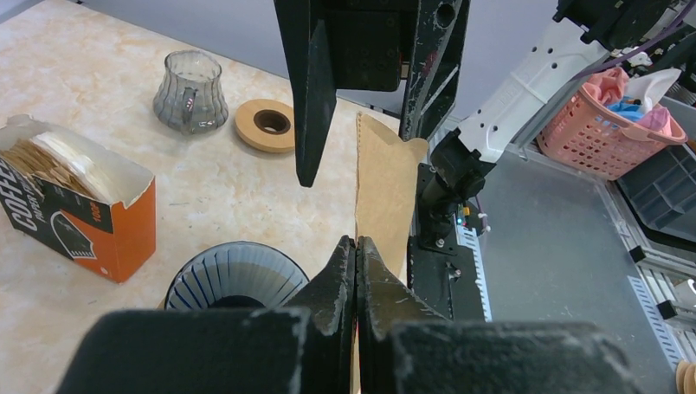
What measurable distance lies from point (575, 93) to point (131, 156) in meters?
0.860

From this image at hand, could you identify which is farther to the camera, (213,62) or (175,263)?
(213,62)

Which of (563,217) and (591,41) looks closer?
(591,41)

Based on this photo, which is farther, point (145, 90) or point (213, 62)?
point (145, 90)

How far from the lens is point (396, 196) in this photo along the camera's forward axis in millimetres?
166

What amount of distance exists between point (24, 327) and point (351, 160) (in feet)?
1.585

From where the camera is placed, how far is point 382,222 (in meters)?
0.158

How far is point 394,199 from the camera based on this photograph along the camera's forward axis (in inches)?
6.48

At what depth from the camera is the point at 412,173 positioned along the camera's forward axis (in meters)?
0.175

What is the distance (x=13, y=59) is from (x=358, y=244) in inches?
27.44

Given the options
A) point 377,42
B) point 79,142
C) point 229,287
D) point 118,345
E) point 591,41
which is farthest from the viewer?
point 591,41

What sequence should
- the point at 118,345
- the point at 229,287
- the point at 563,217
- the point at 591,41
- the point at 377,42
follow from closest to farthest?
the point at 118,345 < the point at 377,42 < the point at 229,287 < the point at 591,41 < the point at 563,217

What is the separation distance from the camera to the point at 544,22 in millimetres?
708

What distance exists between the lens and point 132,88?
60.5cm

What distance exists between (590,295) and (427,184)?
0.351 m

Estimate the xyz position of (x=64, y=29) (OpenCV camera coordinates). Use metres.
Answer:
(-0.482, -0.284, 0.641)

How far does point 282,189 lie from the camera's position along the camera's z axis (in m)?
0.577

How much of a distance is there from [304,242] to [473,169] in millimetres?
264

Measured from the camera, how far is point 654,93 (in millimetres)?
902

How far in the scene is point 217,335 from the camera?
0.033 meters

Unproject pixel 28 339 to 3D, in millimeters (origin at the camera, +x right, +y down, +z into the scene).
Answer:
(-300, 134, 354)

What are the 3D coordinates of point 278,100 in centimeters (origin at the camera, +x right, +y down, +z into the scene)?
(-12.3, -17.1, 66.7)

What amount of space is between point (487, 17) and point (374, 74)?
0.620 metres
